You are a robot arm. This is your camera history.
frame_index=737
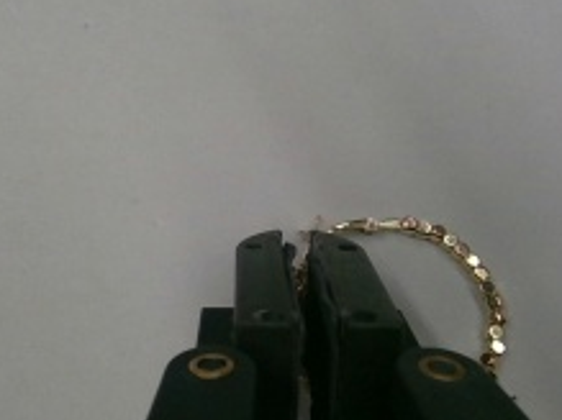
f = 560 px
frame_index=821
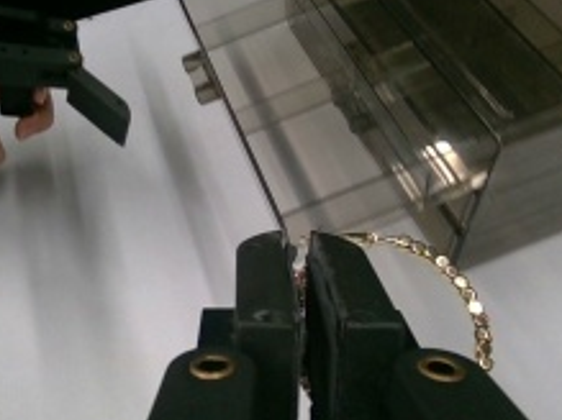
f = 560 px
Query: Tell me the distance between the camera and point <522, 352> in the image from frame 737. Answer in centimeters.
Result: 10.8
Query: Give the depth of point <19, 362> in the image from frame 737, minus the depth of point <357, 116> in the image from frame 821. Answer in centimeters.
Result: -23.8
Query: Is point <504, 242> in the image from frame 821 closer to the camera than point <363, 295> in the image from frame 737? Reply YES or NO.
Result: NO.
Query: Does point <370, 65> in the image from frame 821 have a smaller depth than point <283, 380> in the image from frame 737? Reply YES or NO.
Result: NO.
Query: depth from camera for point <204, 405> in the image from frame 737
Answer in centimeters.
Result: 6.1
